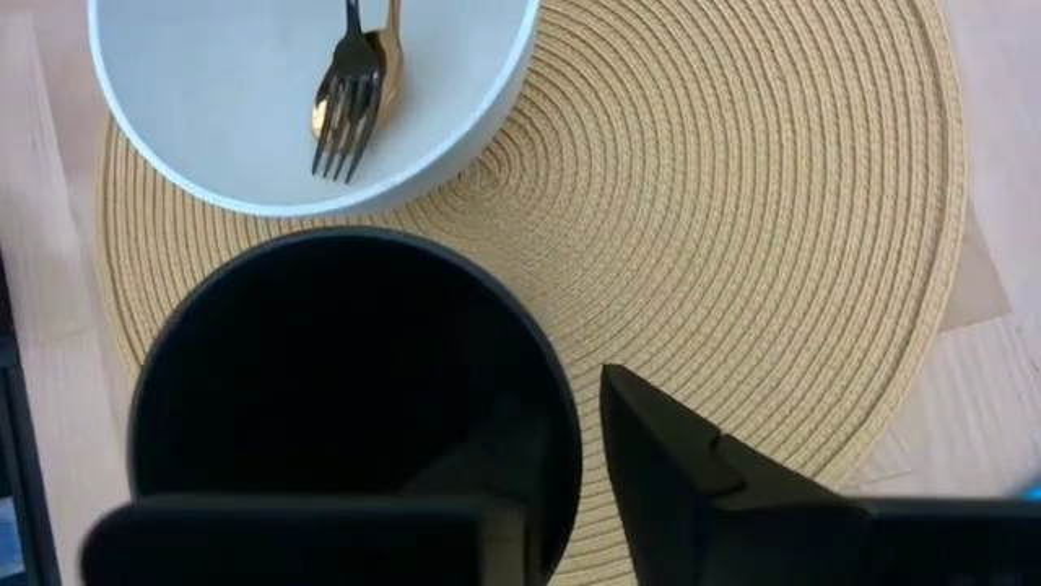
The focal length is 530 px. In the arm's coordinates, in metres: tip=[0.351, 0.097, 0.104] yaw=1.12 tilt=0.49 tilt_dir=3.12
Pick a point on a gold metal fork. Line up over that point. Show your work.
Gold metal fork: at (344, 108)
Where the gripper would land: (605, 364)
Offset right in the image ≈ -0.102 m
Offset up in the image ≈ 0.103 m
Image right, in the arm's axes = (cos(yaw), sin(yaw)) = (cos(1.12), sin(1.12)) = (0.436, 0.900)
Image up, in the arm's axes = (-sin(yaw), cos(yaw)) = (-0.900, 0.436)
Move = offset right · image right + offset up · image up = -0.102 · (0.436, 0.900) + 0.103 · (-0.900, 0.436) = (-0.137, -0.047) m
Target = tip + move = (0.351, 0.097) + (-0.137, -0.047) = (0.214, 0.050) m
Distance to move = √((-0.137)² + (-0.047)²) = 0.145 m
Lined up already (within 0.02 m)? 0.145 ≥ 0.02, so no
